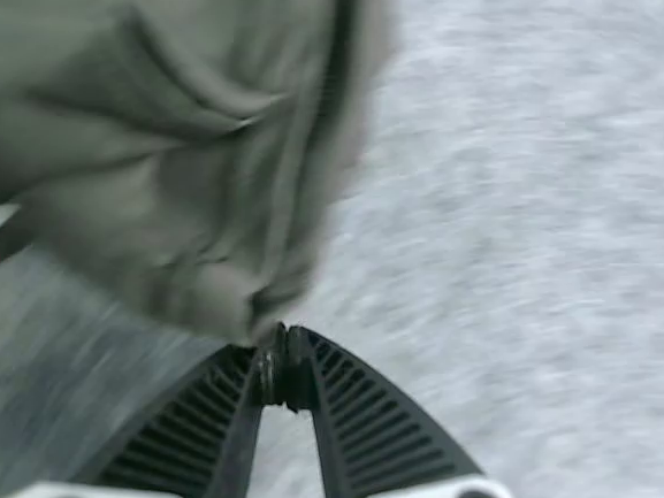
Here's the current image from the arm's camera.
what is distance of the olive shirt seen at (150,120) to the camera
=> Around 0.142 m.
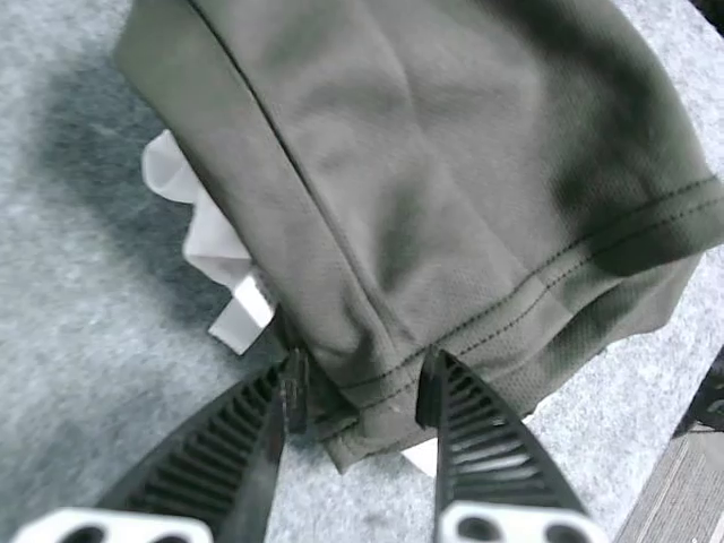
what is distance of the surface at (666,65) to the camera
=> Around 0.252 m.
